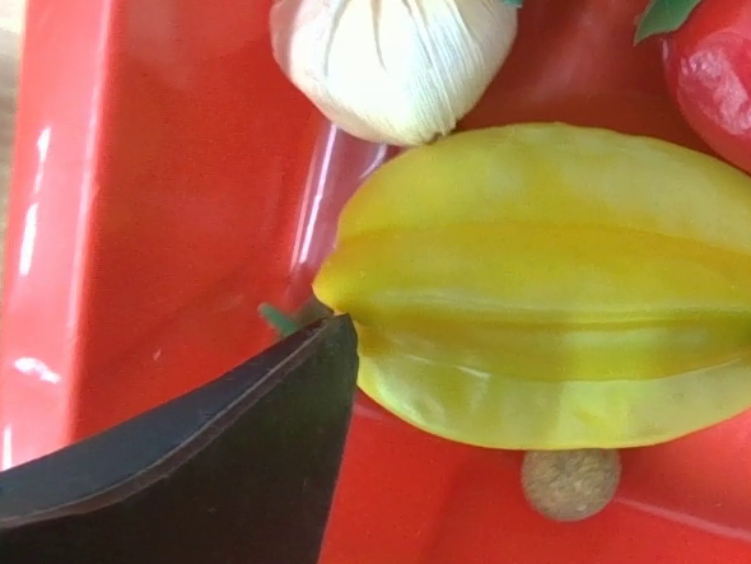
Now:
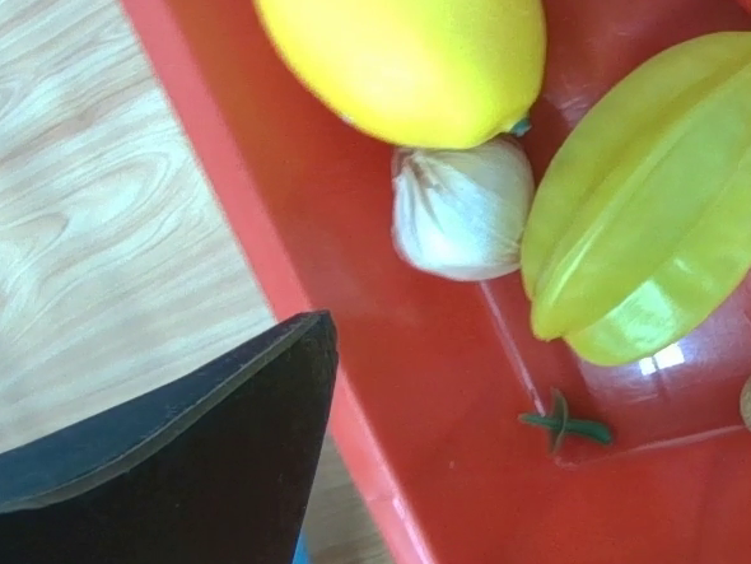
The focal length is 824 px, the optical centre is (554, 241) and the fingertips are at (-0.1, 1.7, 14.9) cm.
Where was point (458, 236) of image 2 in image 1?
[395, 71]
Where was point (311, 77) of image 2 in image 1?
out of view
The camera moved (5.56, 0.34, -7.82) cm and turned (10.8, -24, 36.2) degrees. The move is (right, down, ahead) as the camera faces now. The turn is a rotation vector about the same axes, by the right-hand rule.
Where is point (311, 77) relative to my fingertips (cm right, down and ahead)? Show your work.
Match in image 1: out of view, so can't triangulate
Depth by eye ≈ 20.4 cm
Right of the camera = (x - centre x) · depth / focal length = (311 - 554) · 20.4 / 824 = -6.0 cm
Down from the camera = (y - centre y) · depth / focal length = (77 - 241) · 20.4 / 824 = -4.1 cm
Offset = (right, down, depth) - fingertips = (-6.0, -4.1, 20.4) - (-0.1, 1.7, 14.9) = (-5.9, -5.8, 5.5) cm
Would the fingertips close on that exact spot? no
